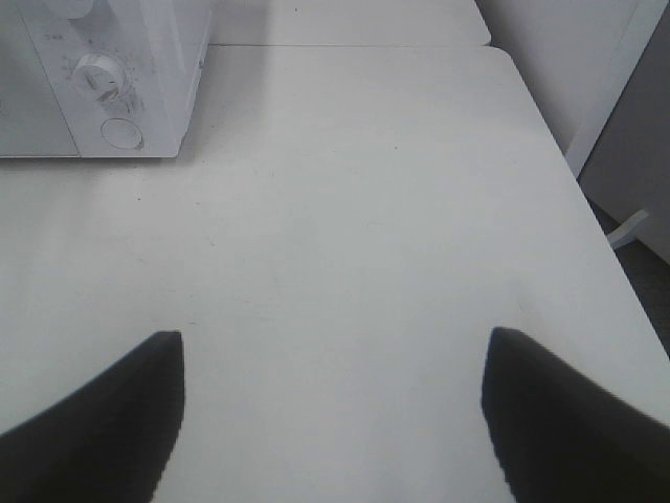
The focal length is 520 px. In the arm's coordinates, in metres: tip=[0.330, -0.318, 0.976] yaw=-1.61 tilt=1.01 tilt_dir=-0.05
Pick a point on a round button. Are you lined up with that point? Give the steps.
Round button: pixel (121, 133)
Going straight down, the gripper lands: below the picture
Gap right in the picture: about -0.184 m
Gap up in the picture: about 0.323 m
Picture right, in the arm's axes = (cos(yaw), sin(yaw)) = (cos(-1.61), sin(-1.61)) = (-0.039, -0.999)
Picture up, in the arm's axes = (-sin(yaw), cos(yaw)) = (0.999, -0.039)
Move = gap right * picture right + gap up * picture up = -0.184 * (-0.039, -0.999) + 0.323 * (0.999, -0.039) = (0.330, 0.171) m
New position = tip + move = (0.330, -0.318) + (0.330, 0.171) = (0.660, -0.147) m
Distance to move = sqrt(0.330^2 + 0.171^2) = 0.372 m
Lined up (within 0.02 m)? 0.372 >= 0.02, so no
